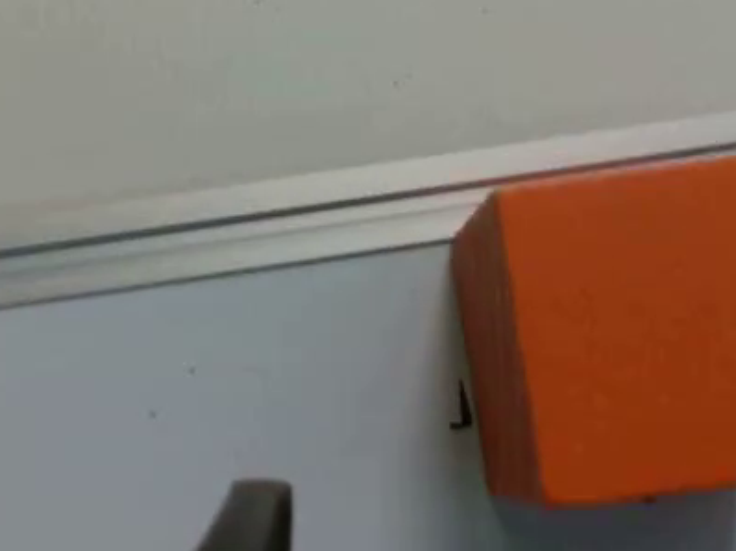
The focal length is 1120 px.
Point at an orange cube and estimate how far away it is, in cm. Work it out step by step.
Location: (653, 326)
Edge pixels: (632, 171), (681, 490)
Size in pixels = sqrt((681 - 632)^2 + (490 - 171)^2) = 323 px
Real size: about 4.9 cm
Depth = focal length * real size / size in pixels = 1120 * 4.9 / 323 = 17.0 cm
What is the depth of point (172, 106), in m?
0.233
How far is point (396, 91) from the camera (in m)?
0.236
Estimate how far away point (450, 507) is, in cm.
21.9
